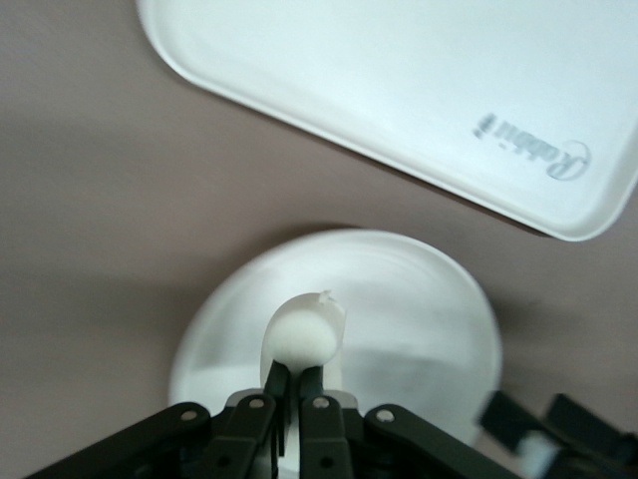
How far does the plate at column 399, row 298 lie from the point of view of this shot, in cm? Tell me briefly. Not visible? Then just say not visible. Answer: Close to 23.7cm.
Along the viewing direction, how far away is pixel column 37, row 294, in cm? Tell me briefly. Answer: Roughly 20.2cm.
